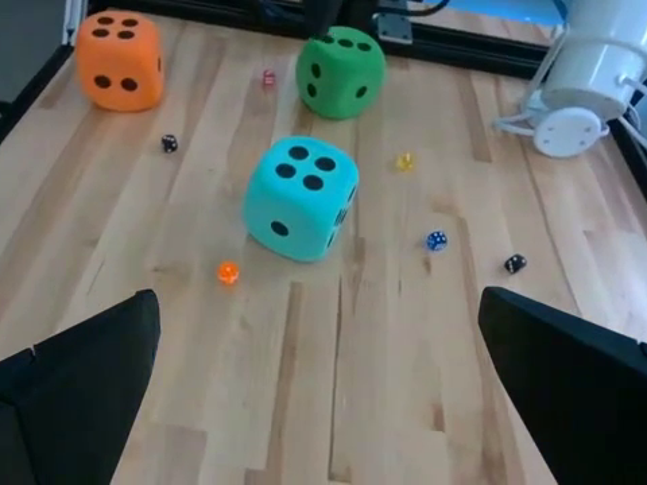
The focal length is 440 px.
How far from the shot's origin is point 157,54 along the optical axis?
46.7 centimetres

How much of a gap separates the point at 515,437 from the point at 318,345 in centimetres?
16.4

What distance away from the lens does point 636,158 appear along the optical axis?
0.57m

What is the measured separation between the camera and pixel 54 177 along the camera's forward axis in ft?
1.35

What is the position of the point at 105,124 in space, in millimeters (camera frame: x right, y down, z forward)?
(-240, -130, 467)

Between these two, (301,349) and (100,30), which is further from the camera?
(100,30)

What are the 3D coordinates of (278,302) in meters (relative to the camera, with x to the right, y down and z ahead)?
(-0.039, 0.051, 0.377)

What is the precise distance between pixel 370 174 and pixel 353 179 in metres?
0.12

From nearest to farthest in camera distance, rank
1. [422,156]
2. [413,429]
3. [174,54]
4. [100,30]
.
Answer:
[413,429], [100,30], [422,156], [174,54]

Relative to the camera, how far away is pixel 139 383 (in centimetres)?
9.2

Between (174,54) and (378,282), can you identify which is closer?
(378,282)

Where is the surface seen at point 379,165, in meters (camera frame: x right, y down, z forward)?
(0.062, -0.087, 0.502)

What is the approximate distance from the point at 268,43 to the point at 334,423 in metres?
0.51

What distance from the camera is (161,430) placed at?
0.982 ft

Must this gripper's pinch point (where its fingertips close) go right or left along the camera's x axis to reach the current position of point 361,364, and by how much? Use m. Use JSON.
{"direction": "right", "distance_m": 0.028}

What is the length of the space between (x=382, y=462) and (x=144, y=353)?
270 millimetres

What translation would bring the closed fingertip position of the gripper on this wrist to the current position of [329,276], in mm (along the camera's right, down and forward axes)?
(2, 13, 291)

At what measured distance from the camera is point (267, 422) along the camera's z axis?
0.32 m

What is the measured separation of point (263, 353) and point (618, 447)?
11.61 inches

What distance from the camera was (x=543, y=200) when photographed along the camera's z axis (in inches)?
20.24

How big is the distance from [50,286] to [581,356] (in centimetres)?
38.0

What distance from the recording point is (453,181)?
0.51m

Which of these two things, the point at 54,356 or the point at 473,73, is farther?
the point at 473,73

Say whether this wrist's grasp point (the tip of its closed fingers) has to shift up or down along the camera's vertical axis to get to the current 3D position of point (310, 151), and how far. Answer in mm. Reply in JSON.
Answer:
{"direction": "up", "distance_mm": 96}

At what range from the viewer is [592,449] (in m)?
0.08

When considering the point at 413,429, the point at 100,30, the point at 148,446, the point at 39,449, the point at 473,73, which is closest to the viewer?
the point at 39,449

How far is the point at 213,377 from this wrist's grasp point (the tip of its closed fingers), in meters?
0.25
